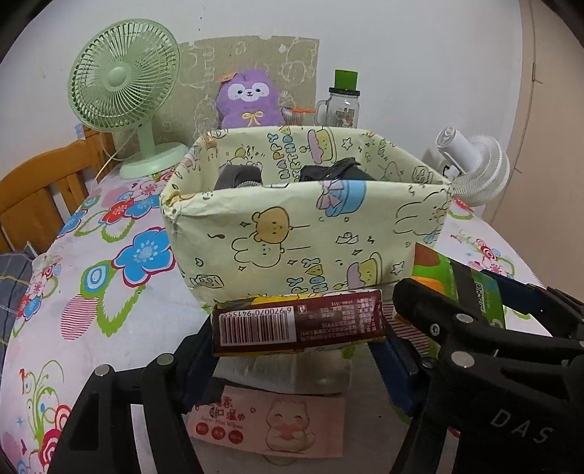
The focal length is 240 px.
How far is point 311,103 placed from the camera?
22.34 inches

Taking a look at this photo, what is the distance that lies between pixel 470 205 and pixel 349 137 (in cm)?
64.2

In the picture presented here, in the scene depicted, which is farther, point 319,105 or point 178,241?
point 319,105

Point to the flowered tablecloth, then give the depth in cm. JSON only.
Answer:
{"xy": [114, 290], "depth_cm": 17.6}

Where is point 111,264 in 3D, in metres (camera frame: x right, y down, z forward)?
(-0.200, 0.027, 0.203)

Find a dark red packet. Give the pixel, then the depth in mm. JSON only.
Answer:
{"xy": [298, 323], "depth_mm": 87}

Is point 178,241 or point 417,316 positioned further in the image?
point 178,241

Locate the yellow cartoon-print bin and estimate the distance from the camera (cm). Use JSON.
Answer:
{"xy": [305, 229], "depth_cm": 13.1}

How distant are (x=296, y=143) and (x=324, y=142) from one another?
0.032 meters

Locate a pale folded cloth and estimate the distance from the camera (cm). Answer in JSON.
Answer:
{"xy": [286, 372], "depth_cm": 12.1}

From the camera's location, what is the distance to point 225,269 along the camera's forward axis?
0.137 m

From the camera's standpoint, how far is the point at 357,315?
8.9 cm

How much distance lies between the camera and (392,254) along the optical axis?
163mm

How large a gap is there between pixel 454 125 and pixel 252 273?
0.971 metres

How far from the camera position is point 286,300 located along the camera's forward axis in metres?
0.092

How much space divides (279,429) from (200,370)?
0.216 ft

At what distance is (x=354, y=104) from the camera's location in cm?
46.2

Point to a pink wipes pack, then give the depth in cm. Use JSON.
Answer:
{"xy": [271, 424], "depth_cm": 9.9}

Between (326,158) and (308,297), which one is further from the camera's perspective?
(326,158)

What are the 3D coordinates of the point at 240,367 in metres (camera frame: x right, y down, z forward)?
(-0.031, 0.077, 0.122)

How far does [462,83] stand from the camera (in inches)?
22.46

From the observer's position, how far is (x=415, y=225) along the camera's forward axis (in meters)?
0.148
